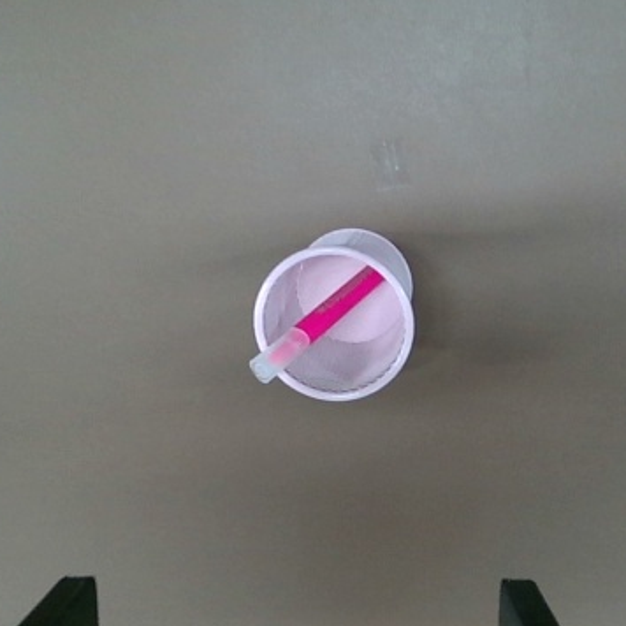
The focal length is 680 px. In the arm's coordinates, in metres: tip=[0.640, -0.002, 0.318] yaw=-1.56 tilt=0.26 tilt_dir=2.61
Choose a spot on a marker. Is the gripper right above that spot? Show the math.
Marker: pixel (338, 312)
Where the gripper would land: (392, 286)
Error right in the image ~ -0.029 m
Error up in the image ~ -0.004 m
Image right, in the arm's axes = (cos(yaw), sin(yaw)) = (cos(-1.56), sin(-1.56)) = (0.011, -1.000)
Image up, in the arm's axes = (-sin(yaw), cos(yaw)) = (1.000, 0.011)
Move = error right * image right + error up * image up = -0.029 * (0.011, -1.000) + (-0.004) * (1.000, 0.011) = (-0.004, 0.029) m
New position = tip + move = (0.640, -0.002) + (-0.004, 0.029) = (0.636, 0.027) m
Distance to move = sqrt((-0.004)**2 + 0.029**2) = 0.029 m
Lined up (within 0.02 m)? 0.029 >= 0.02, so no
